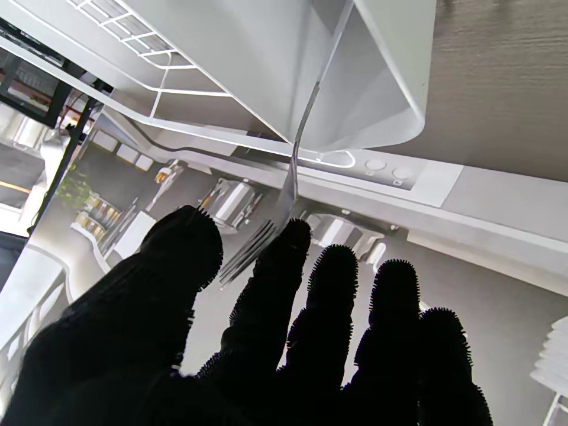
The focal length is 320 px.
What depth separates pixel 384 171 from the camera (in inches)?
15.97

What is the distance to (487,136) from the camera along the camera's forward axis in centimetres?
27.9

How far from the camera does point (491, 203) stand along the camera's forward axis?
1.034ft

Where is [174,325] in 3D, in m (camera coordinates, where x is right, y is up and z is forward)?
(-0.023, -0.024, 0.068)

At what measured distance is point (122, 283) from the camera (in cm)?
6.8

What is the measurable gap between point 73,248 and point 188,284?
93.6 cm

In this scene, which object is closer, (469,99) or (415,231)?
(469,99)

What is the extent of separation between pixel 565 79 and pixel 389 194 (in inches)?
8.13

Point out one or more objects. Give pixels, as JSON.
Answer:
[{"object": "silver fork", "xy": [292, 177]}, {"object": "holder", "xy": [386, 71]}]

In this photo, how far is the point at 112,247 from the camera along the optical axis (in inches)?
27.40

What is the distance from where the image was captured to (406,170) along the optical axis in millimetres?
389

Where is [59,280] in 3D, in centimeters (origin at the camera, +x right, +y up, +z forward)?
(-55.6, -16.8, 79.9)

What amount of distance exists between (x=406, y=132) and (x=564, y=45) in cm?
13.7

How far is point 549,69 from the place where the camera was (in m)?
0.189

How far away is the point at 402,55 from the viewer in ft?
0.284

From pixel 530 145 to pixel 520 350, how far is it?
165 mm

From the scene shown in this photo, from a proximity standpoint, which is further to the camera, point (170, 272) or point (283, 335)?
point (283, 335)

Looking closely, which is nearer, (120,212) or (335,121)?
(335,121)
